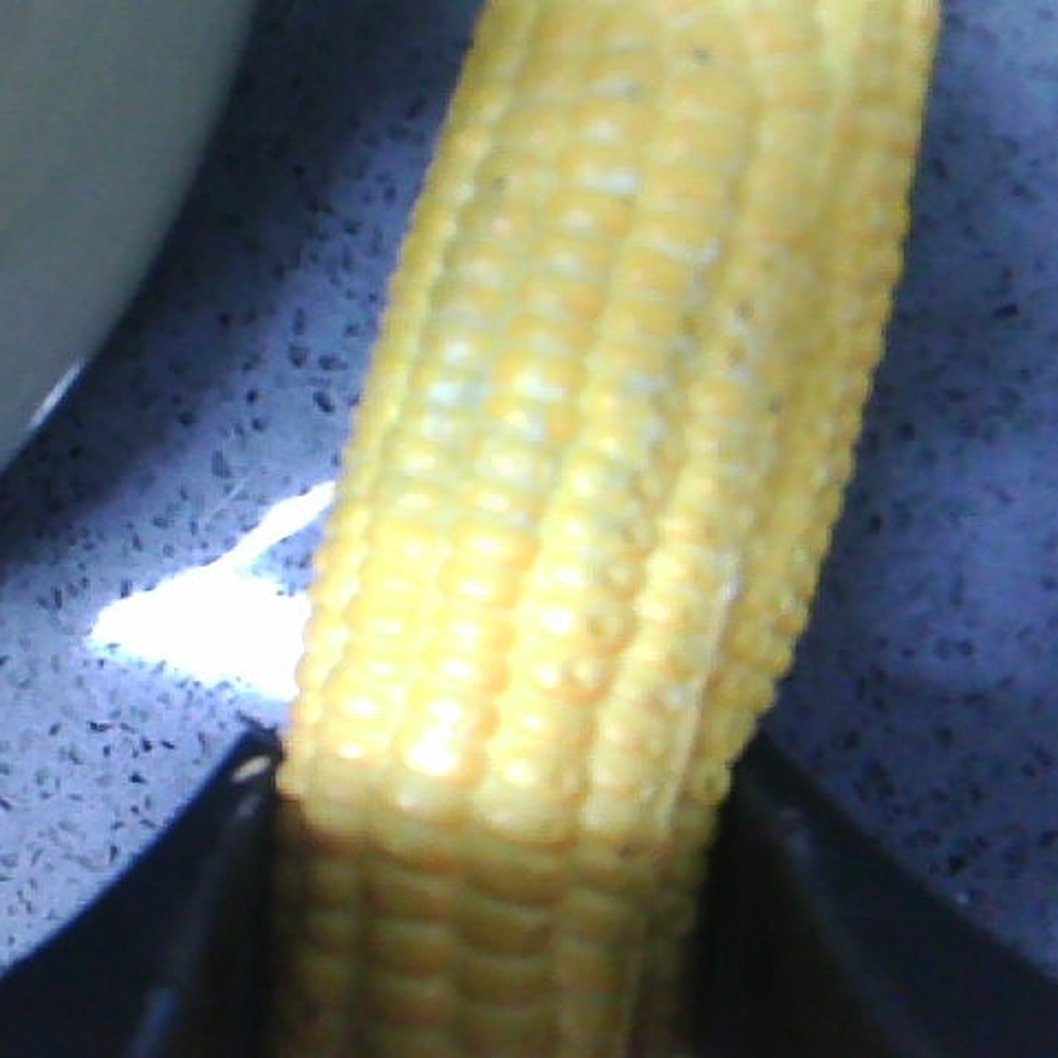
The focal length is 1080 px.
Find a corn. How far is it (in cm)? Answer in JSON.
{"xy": [600, 452], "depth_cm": 9.0}
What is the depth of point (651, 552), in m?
0.091
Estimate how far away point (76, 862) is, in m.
0.143
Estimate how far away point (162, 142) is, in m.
0.106
